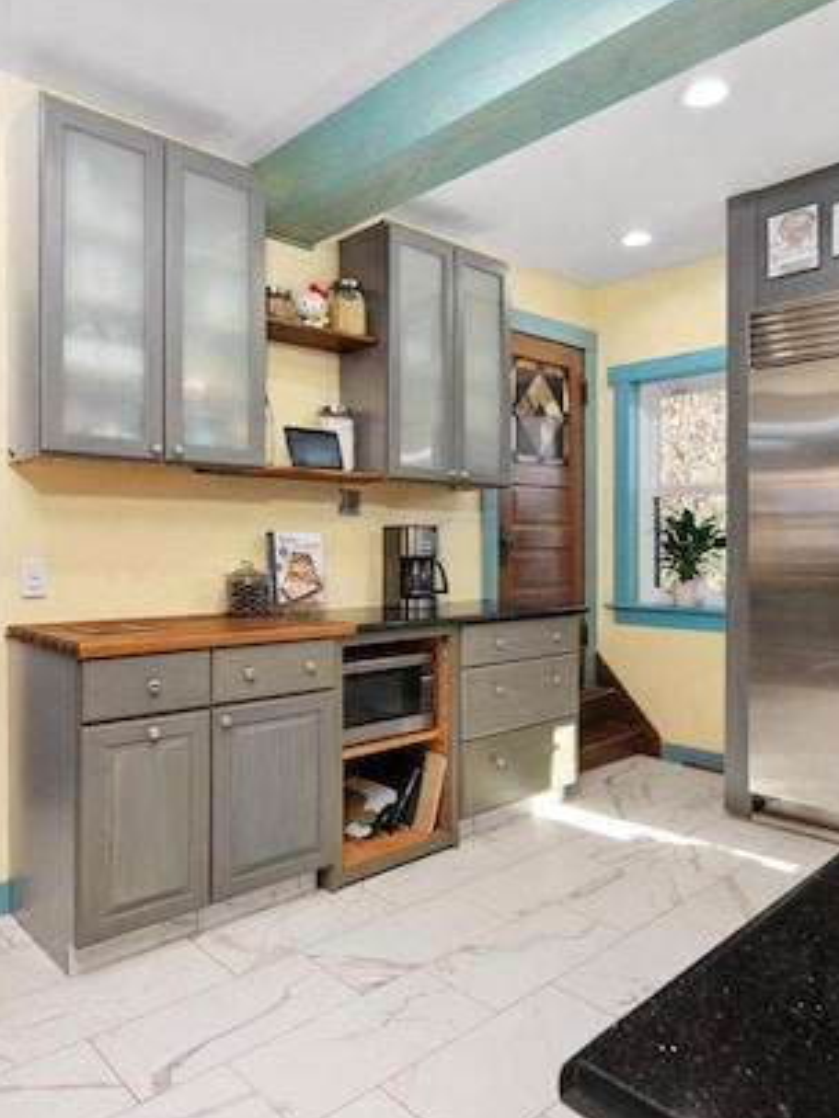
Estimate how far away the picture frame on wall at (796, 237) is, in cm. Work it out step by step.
Edges: (793, 208), (792, 275)
Real size ≈ 27.3 cm
Size in the image = √((793 − 792)² + (275 − 208)²) = 67 px
Focal length ≈ 830 px
Depth = focal length × real size / size in the image = 830 × 27.3 / 67 = 338.2 cm
